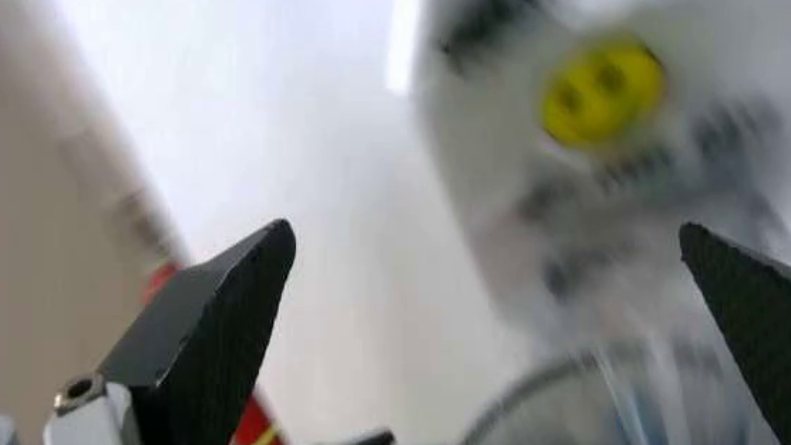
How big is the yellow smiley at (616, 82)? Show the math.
Real span ≈ 10.0 cm
Endpoints: (545, 127), (656, 58)
Span in the image = sqrt((656 - 545)^2 + (127 - 58)^2) = 131 px
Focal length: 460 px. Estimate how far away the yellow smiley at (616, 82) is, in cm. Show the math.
Distance from the camera = focal length * real span / span in the image = 460 * 10.0 / 131 = 35.1 cm
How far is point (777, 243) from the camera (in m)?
0.338
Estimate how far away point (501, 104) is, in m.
0.415
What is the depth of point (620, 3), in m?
0.330
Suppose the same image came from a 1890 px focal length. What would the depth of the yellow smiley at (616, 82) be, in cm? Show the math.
Distance from the camera = focal length * real span / span in the image = 1890 * 10.0 / 131 = 144.3 cm
